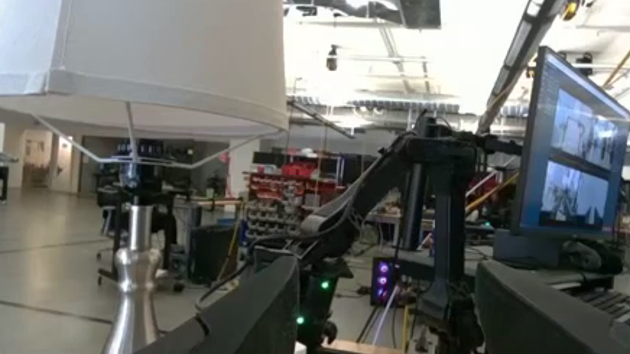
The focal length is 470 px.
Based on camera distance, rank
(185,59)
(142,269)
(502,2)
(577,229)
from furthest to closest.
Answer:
(502,2) → (577,229) → (142,269) → (185,59)

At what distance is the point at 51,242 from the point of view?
5.29m

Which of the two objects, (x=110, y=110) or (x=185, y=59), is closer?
(x=185, y=59)

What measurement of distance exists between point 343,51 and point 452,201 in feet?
16.59

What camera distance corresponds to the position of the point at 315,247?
24.58 inches

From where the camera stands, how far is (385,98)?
556.4 centimetres

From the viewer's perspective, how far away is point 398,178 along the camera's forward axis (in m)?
0.69

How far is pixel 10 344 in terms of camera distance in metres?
2.76

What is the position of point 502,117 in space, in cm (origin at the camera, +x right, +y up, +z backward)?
(215.8, 68.4, -527.6)

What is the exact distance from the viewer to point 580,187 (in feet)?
4.06

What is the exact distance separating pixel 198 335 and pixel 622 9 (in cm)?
489.5

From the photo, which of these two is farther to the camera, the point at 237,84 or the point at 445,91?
the point at 445,91

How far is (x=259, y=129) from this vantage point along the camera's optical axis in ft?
1.56

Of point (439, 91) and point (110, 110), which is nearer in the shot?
point (110, 110)

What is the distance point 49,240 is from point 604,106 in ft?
18.19

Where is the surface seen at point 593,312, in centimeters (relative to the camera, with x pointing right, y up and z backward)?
(4.6, -2.2, -7.3)

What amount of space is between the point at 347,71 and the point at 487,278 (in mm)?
5675

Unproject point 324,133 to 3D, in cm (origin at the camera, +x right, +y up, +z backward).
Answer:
(12.5, 52.5, -574.0)

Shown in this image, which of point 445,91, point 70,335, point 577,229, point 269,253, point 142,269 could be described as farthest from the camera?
point 445,91

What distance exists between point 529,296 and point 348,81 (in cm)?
569.4

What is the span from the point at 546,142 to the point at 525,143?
92 millimetres

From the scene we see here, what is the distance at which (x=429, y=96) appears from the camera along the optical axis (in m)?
5.57

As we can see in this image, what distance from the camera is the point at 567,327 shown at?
68 millimetres
